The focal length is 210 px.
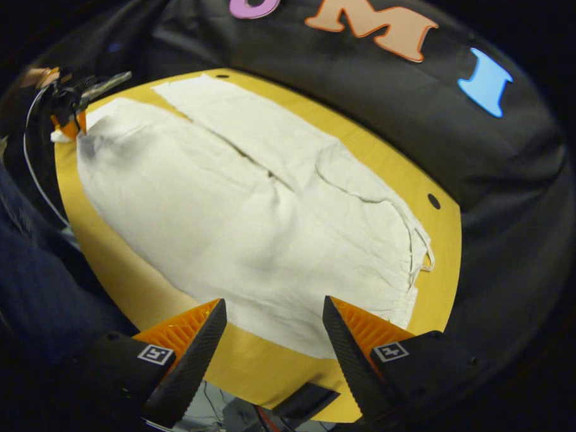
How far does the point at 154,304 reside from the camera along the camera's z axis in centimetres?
15.8

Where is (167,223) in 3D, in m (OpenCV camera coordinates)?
(-0.141, 0.011, 0.208)

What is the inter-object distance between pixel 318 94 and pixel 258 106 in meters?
0.23

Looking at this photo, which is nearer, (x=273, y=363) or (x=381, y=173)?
(x=273, y=363)

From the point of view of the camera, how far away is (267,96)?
0.47 m

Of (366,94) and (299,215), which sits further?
(366,94)

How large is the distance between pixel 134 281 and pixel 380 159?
0.54 metres

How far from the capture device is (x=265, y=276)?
8.16 inches

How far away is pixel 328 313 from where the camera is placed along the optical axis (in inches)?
5.15

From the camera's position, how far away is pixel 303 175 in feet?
1.05

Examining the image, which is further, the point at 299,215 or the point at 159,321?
the point at 299,215

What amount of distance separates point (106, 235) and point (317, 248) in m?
0.27

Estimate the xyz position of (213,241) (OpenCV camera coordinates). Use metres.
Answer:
(-0.082, 0.032, 0.212)

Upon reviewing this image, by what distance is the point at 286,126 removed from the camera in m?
0.39

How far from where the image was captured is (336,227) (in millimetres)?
275

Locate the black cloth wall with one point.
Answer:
(502, 173)

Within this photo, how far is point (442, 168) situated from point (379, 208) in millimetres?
361

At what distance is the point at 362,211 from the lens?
0.31 meters
